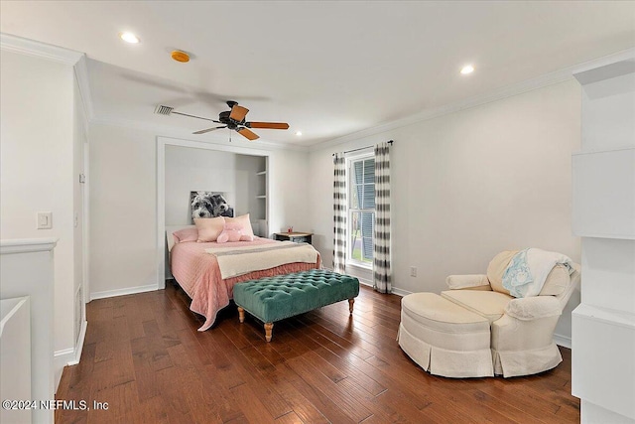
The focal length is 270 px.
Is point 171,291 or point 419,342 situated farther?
point 171,291

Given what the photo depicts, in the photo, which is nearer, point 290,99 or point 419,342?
point 419,342

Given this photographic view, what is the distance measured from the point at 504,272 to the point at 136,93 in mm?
4262

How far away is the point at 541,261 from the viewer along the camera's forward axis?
2.30 m

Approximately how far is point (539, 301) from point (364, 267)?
111 inches

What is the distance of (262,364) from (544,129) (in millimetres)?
3371

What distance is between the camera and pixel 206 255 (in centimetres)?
331

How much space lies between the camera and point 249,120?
399cm

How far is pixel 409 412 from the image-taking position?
171 cm

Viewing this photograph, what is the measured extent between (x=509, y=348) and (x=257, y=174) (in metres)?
4.99

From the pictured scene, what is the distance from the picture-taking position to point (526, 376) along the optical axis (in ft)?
6.82

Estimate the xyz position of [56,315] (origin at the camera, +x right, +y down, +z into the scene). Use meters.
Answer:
(-2.08, 0.82, 2.18)

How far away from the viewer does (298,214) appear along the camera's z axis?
19.2 feet

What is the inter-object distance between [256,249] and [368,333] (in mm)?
1719

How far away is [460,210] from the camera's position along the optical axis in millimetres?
3322

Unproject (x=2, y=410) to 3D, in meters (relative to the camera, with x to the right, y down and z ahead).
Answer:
(-0.93, 0.58, 0.81)

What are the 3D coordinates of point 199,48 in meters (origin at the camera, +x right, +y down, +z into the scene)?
(-0.95, -1.32, 2.21)

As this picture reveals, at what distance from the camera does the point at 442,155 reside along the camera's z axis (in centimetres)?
351

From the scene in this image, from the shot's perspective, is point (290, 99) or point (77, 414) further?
point (290, 99)

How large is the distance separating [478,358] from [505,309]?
447 millimetres

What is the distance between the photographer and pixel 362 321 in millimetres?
3104

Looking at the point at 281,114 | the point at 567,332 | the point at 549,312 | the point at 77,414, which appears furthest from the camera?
the point at 281,114

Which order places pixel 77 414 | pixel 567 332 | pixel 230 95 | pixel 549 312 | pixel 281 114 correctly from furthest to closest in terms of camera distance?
1. pixel 281 114
2. pixel 230 95
3. pixel 567 332
4. pixel 549 312
5. pixel 77 414
